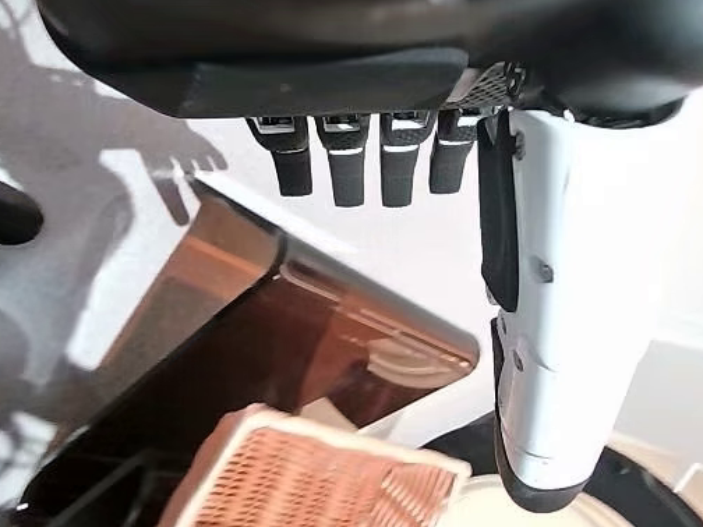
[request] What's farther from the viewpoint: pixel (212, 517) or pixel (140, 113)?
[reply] Pixel (140, 113)
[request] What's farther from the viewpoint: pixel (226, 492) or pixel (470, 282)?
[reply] Pixel (470, 282)
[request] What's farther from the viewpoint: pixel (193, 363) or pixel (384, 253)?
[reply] Pixel (384, 253)
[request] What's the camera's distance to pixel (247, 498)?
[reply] Roughly 35.7 cm
